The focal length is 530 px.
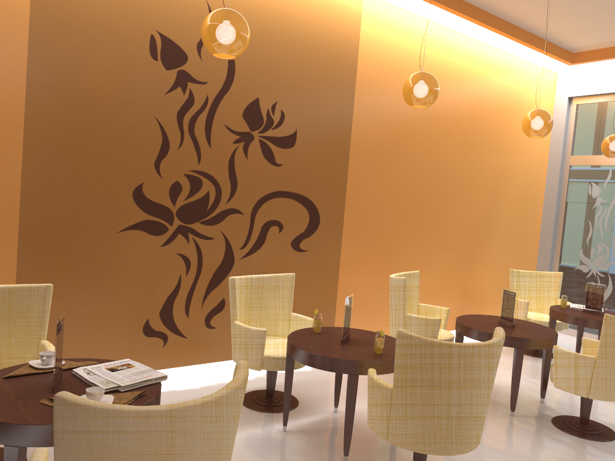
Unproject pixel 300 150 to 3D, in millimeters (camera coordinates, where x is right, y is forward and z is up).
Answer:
(-68, 5280, 795)

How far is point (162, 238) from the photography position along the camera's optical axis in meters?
4.50

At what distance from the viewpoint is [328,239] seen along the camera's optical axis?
561 cm

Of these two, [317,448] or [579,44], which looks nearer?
[317,448]

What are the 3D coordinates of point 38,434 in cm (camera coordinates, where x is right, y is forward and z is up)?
(-109, 215, -82)

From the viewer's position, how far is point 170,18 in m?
4.36

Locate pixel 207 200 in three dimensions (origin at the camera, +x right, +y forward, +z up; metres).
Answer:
(-0.89, 4.72, 0.26)

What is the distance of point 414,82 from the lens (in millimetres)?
4232

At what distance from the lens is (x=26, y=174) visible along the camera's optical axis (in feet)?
12.6

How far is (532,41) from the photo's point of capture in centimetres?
676

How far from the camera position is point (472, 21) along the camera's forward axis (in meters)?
6.09

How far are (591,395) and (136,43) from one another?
444 centimetres

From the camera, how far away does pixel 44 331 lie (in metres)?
3.28

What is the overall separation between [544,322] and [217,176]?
4.26 metres

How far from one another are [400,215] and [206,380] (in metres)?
2.91

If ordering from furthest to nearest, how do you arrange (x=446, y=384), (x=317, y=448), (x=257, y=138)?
(x=257, y=138)
(x=317, y=448)
(x=446, y=384)

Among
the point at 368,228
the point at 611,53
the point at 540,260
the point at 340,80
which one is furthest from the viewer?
the point at 540,260

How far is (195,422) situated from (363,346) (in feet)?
7.02

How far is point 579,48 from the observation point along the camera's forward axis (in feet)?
23.5

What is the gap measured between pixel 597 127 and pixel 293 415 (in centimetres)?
624

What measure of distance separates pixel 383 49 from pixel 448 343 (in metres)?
3.97

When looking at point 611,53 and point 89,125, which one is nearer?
point 89,125

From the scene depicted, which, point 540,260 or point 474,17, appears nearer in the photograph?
point 474,17
